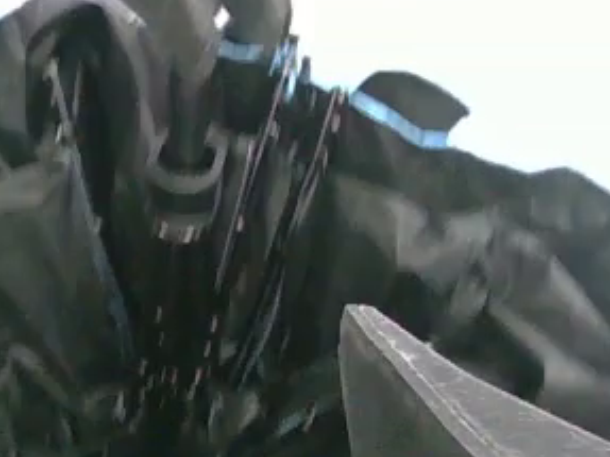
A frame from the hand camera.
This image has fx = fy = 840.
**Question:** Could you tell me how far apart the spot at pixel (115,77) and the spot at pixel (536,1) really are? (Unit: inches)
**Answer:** 27.5 inches.

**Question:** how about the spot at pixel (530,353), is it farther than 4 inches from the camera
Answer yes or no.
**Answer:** Yes.

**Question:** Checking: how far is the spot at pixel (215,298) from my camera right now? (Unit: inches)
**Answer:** 10.6 inches.

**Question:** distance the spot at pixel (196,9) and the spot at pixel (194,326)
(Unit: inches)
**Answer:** 5.4 inches.

